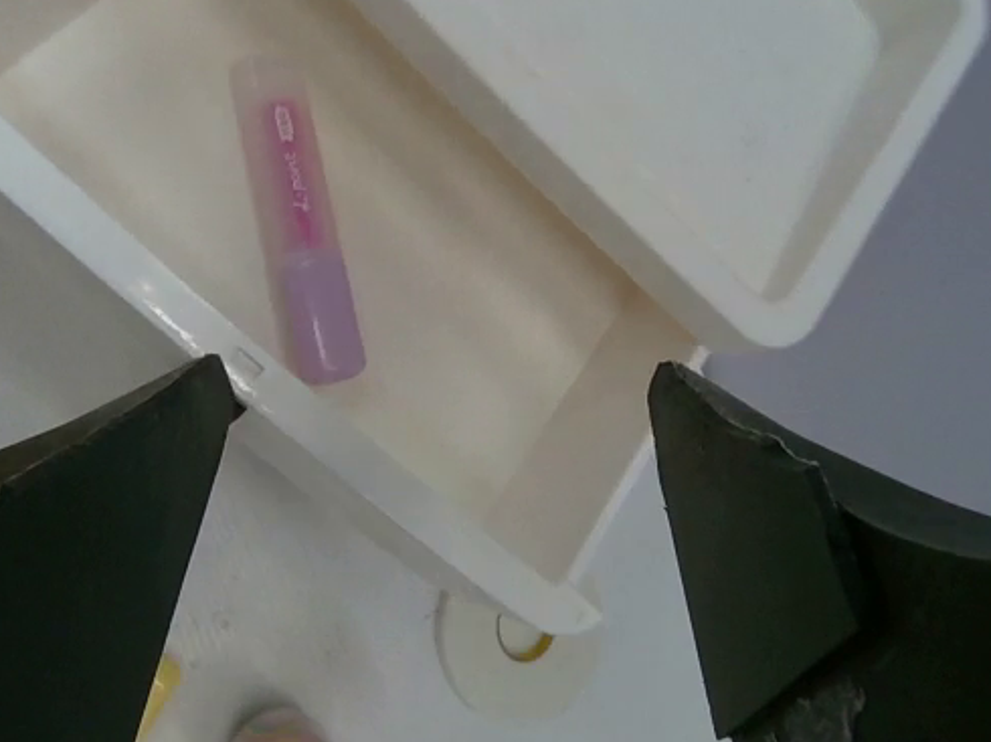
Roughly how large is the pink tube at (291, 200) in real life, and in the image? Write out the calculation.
Real size: about 11.7 cm
Edge pixels: (260, 57), (332, 381)
Apparent size = sqrt((332 - 260)^2 + (381 - 57)^2) = 332 px
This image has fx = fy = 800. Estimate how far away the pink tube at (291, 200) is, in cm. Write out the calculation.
Depth = focal length * real size / apparent size = 800 * 11.7 / 332 = 28.2 cm
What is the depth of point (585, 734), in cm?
48.3
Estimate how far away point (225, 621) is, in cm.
39.9
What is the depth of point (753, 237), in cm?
28.2
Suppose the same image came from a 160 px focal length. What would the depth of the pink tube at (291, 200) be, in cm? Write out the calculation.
Depth = focal length * real size / apparent size = 160 * 11.7 / 332 = 5.6 cm
